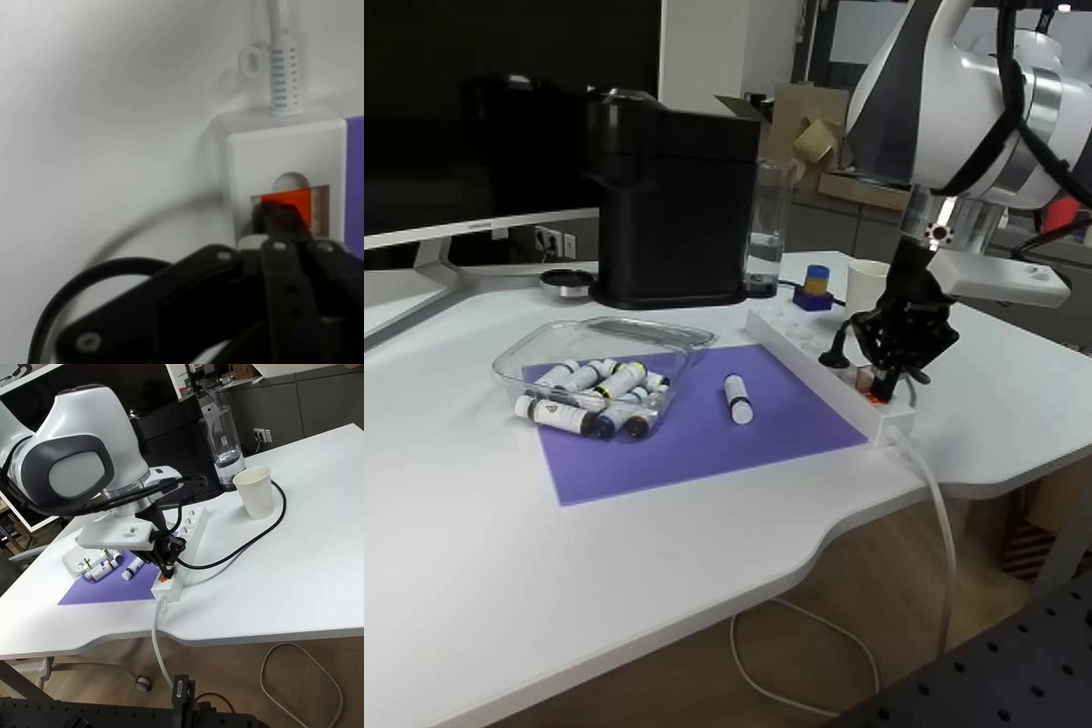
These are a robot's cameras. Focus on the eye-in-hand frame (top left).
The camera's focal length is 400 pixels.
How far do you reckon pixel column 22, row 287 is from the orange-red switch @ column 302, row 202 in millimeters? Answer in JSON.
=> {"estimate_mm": 155}
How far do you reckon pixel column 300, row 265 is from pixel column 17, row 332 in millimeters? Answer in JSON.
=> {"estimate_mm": 182}
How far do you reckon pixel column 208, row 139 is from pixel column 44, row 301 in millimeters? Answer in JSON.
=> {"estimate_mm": 127}
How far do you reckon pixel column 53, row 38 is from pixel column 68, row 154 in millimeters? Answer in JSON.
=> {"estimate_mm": 52}
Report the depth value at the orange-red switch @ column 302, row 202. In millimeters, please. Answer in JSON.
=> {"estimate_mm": 165}
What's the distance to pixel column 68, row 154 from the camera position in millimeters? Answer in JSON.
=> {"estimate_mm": 196}
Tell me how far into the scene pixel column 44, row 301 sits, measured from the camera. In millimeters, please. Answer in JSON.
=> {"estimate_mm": 225}
